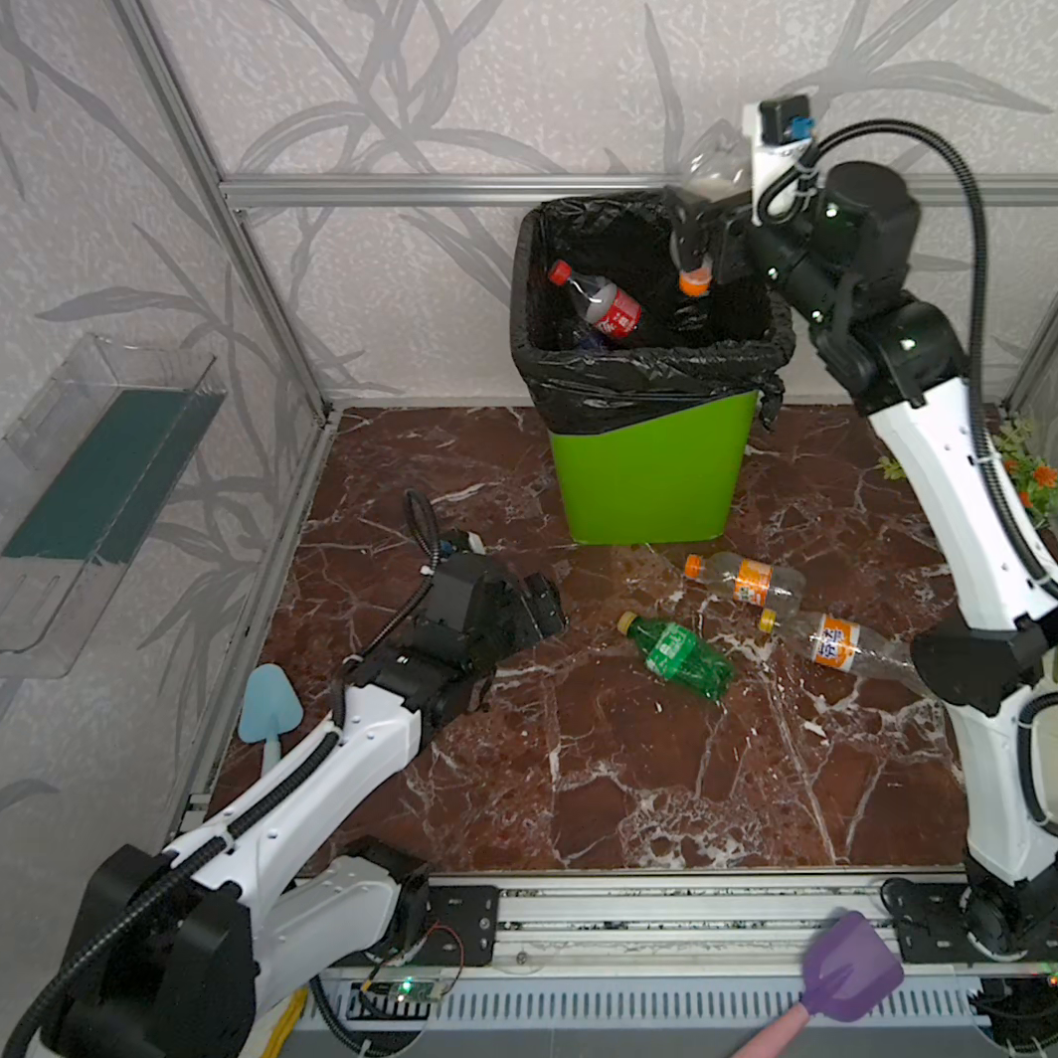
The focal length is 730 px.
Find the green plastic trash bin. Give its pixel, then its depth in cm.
(671, 477), 95.7 cm
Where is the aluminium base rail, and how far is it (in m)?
(541, 948), 0.740 m
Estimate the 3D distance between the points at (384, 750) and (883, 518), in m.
0.791
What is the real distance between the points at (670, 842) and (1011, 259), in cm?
92.1
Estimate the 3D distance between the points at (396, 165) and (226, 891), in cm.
84.6
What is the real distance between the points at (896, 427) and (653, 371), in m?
0.282
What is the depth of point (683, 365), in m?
0.751
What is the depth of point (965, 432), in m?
0.523
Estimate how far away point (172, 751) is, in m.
0.895
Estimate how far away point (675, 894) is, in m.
0.785
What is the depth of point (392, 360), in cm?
122.0
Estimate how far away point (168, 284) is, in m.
0.898
